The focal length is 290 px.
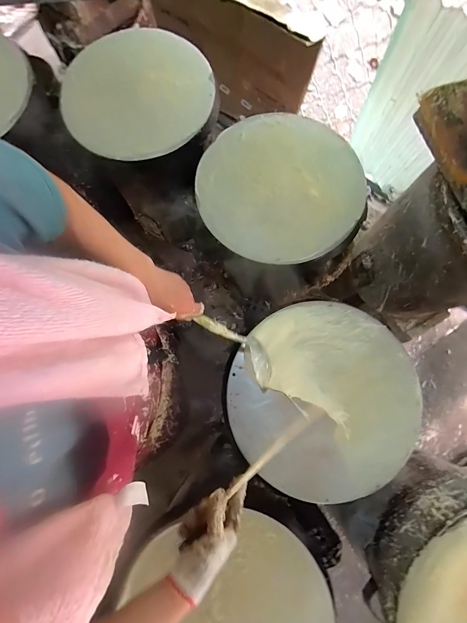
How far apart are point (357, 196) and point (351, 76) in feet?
6.33

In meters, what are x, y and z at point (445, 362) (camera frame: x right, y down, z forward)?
(1.045, 0.253, 1.414)

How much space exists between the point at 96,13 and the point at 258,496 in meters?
1.41

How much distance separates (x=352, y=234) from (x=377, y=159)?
0.93 meters

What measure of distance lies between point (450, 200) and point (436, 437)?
4.003ft

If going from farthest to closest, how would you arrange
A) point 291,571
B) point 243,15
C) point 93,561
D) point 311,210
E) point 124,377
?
point 243,15
point 311,210
point 291,571
point 124,377
point 93,561

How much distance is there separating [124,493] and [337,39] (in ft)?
9.12

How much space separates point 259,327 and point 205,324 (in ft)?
0.44

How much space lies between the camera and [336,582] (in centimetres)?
121.9

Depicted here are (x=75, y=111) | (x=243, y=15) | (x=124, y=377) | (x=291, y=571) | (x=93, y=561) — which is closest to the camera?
(x=93, y=561)

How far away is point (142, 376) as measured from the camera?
1.087 ft

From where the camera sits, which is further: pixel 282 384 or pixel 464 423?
pixel 464 423

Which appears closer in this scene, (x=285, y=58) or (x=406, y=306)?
(x=406, y=306)

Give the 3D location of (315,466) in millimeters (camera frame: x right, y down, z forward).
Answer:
(160, 303, 563)

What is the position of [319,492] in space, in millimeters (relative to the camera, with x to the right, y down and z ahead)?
(167, 351, 559)

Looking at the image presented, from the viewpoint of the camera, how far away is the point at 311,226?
0.65 m

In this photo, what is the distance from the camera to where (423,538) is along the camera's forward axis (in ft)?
1.69

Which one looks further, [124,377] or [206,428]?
[206,428]

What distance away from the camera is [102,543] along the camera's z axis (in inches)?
8.03

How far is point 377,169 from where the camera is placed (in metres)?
1.39

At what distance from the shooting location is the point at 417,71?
84.3 centimetres

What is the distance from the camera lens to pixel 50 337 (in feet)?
0.67

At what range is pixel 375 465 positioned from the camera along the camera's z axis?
562 mm
